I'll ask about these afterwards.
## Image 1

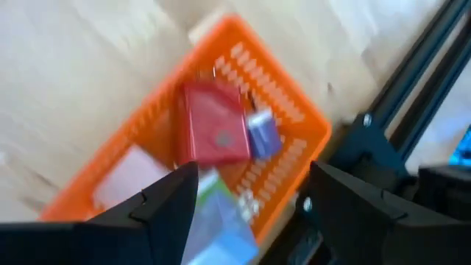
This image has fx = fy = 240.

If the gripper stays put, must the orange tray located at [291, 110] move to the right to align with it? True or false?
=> false
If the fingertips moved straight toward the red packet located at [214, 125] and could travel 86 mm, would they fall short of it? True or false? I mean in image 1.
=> false
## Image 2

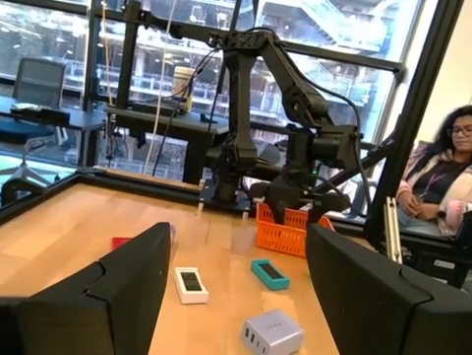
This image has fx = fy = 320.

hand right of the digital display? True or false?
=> true
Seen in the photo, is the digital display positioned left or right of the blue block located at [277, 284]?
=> left
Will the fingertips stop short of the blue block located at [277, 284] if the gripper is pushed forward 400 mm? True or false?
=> false
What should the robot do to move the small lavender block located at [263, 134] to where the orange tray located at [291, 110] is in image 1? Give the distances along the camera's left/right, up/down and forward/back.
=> 22 mm right / 18 mm up / 4 mm forward
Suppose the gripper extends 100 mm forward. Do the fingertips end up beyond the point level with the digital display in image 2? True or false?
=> false
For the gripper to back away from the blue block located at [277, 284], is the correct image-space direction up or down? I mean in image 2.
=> up
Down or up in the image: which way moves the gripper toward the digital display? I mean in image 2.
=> down
